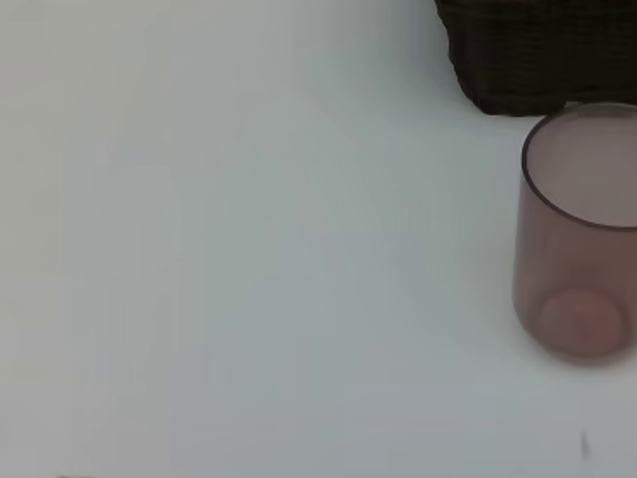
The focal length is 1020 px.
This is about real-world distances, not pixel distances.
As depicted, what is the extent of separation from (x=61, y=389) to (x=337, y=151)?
0.585ft

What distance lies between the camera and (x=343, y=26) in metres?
0.586

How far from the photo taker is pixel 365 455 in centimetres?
40.9

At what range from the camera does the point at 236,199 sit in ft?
1.657

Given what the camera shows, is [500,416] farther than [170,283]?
No

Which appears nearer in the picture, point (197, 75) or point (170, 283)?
point (170, 283)

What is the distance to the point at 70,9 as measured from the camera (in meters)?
0.608

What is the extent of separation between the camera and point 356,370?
1.431ft

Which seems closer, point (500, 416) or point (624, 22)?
point (500, 416)

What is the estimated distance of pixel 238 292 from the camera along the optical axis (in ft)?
1.534

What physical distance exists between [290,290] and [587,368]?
0.445ft

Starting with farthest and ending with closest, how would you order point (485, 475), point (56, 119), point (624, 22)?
point (56, 119) > point (624, 22) > point (485, 475)

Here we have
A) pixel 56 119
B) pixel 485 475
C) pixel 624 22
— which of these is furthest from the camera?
pixel 56 119

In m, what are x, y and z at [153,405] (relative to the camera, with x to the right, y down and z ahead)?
(-0.068, 0.069, 0.431)

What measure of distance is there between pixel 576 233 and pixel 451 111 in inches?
7.33

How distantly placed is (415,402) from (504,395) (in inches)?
1.46

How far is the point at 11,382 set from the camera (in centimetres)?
44.3

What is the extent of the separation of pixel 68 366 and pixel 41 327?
2.6 cm

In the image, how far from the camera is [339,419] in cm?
42.1

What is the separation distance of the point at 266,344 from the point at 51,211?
0.439 ft

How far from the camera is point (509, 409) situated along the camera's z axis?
0.419m

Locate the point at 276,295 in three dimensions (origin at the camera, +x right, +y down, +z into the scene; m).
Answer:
(-0.019, 0.026, 0.465)

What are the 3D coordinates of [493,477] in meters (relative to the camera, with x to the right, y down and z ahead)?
(0.069, 0.093, 0.399)
